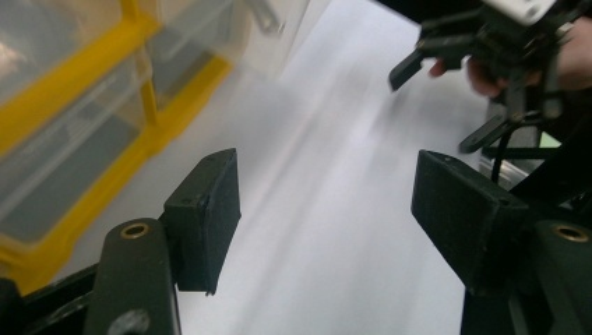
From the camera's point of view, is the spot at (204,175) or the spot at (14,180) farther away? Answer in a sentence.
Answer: It's the spot at (14,180).
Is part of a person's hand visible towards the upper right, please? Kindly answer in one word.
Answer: Yes
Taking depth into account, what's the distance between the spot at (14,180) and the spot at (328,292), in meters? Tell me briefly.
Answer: Somewhere around 0.208 m.
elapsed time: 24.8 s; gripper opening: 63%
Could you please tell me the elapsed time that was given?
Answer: The elapsed time given is 24.8 s.
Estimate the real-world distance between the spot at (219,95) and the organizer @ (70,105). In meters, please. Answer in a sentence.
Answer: My estimate is 0.173 m.
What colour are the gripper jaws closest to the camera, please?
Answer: Black.
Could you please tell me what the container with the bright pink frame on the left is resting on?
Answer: Its frame is yellow, not pink; it's on a pale surface.
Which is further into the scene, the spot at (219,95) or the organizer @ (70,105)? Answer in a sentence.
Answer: The spot at (219,95) is farther.
